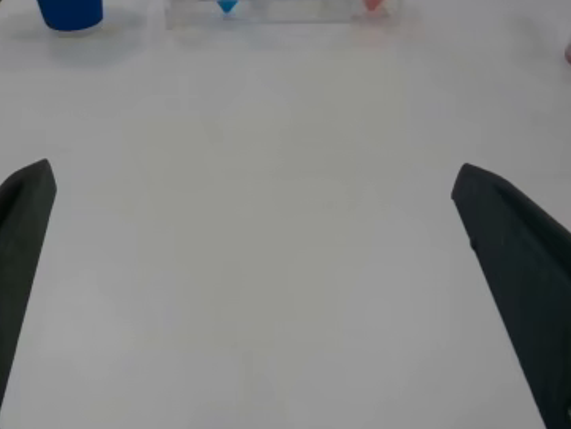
(1) Estimate the distance between the camera and point (29, 73). Tell me briefly.
Solution: 16.5 inches or so.
(2) Checking: how far is point (323, 246) from my camera right now? Tell me briefly.
Solution: Somewhere near 11.9 inches.
(3) How far off is point (163, 201) from point (29, 73)? Tell me briefly.
Solution: About 8.4 inches apart.
(4) Next, the distance between point (340, 35) and point (35, 73). Tell me briefly.
Solution: About 11.4 inches apart.
(5) Guess how far point (35, 73) is from the lens. Tell me briefly.
Solution: Looks like 16.5 inches.
(6) Tell me how far into the scene point (163, 201) sits, measured from the camera. Tell me briefly.
Solution: 12.5 inches.
(7) please estimate depth for point (45, 347)
Tell me briefly.
Solution: 9.4 inches from the camera.
(8) Which lies at a shorter distance from the camera: point (394, 311) or point (340, 35)? Answer in a sentence.
Solution: The nearer one is point (394, 311).
